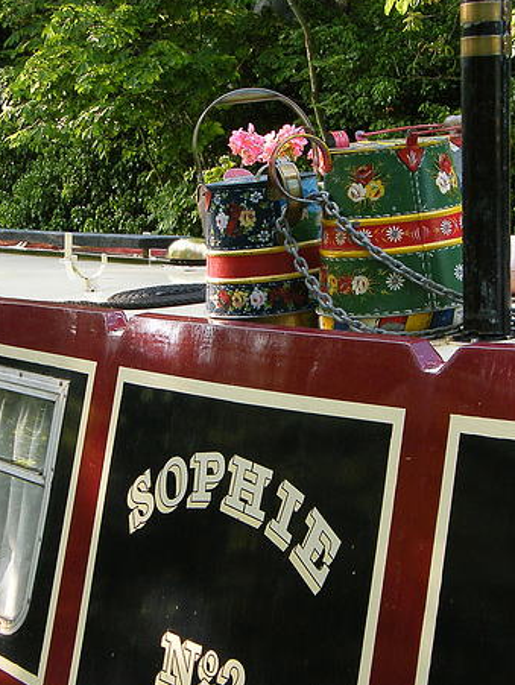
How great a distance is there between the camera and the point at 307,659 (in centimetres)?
187

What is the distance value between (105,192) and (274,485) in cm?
1201

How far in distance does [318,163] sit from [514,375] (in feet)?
2.30

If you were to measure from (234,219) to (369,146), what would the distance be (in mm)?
325

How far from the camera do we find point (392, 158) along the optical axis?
2023 millimetres

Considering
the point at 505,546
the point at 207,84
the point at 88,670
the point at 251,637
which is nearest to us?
the point at 505,546

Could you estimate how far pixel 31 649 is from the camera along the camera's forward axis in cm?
254

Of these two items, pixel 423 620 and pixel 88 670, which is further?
pixel 88 670

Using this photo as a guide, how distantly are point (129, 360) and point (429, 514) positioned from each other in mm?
901

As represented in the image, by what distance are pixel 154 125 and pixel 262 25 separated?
5.27 ft

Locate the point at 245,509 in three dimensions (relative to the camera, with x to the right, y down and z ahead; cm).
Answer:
(-2, 33, 202)

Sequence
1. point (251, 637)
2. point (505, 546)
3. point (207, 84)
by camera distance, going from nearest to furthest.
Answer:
point (505, 546)
point (251, 637)
point (207, 84)

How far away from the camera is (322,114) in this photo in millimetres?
10817

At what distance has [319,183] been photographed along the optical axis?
214 cm

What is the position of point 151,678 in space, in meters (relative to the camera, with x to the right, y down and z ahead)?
(-0.23, 0.71, 2.18)

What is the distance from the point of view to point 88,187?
545 inches

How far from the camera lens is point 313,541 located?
188 cm

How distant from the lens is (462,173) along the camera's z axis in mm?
1949

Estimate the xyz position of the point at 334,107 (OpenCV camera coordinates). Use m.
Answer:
(0.78, -2.37, 10.62)

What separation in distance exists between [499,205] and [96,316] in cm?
103

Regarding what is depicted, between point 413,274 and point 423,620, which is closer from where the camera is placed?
point 423,620

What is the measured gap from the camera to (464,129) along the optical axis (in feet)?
6.33

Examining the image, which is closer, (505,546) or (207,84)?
(505,546)
